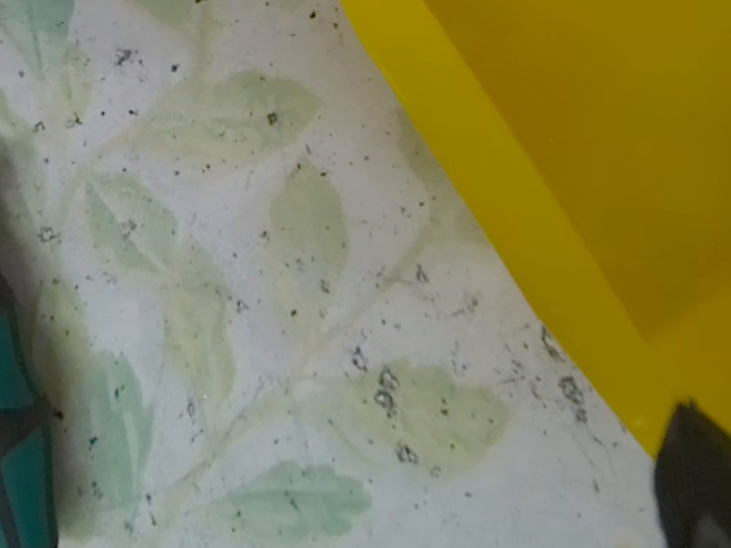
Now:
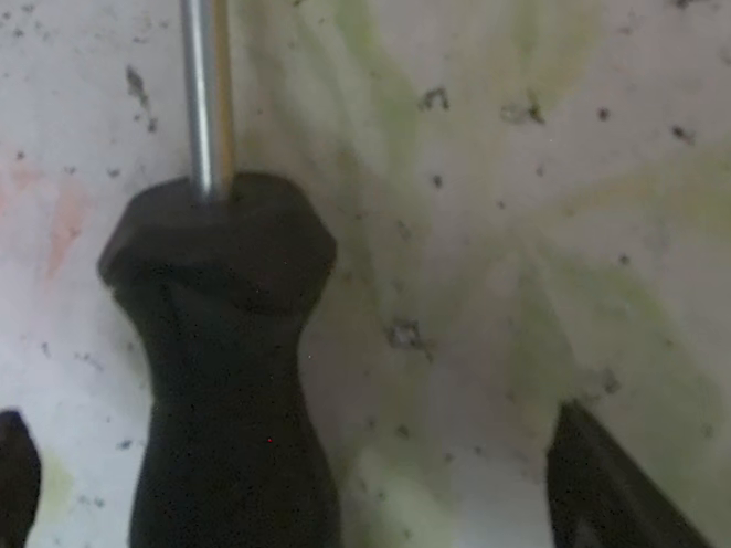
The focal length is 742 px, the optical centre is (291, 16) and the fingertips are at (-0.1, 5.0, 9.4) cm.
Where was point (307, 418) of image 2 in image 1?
out of view
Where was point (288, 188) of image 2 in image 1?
out of view
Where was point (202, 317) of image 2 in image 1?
out of view
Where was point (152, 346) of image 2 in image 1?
out of view
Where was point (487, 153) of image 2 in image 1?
[63, 142]
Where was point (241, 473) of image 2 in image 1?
out of view
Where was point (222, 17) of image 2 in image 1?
out of view
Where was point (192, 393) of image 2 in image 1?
out of view
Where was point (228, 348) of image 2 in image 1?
out of view
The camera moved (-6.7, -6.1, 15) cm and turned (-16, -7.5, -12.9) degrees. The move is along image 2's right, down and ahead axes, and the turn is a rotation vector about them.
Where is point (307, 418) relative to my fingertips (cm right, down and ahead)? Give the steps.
Same point in image 1: out of view, so can't triangulate
Estimated depth ~ 9.7 cm
Right of the camera ~ 0.2 cm
Down from the camera ~ 4.9 cm
From the fingertips = (right, down, depth) - fingertips = (0.2, 4.9, 9.7) - (-0.1, 5.0, 9.4) = (0.3, -0.1, 0.3) cm
If I closed now, would that point be between the fingertips? yes
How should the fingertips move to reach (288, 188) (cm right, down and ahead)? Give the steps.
Same point in image 1: out of view, so can't triangulate
Estimated depth ~ 10.0 cm
Right of the camera = (x - centre x) * depth / focal length = (288 - 291) * 10.0 / 742 = 0.0 cm
Down from the camera = (y - centre y) * depth / focal length = (188 - 16) * 10.0 / 742 = 2.3 cm
From the fingertips = (right, down, depth) - fingertips = (0.0, 2.3, 10.0) - (-0.1, 5.0, 9.4) = (0.1, -2.7, 0.6) cm
If I closed now, would that point be between the fingertips? no
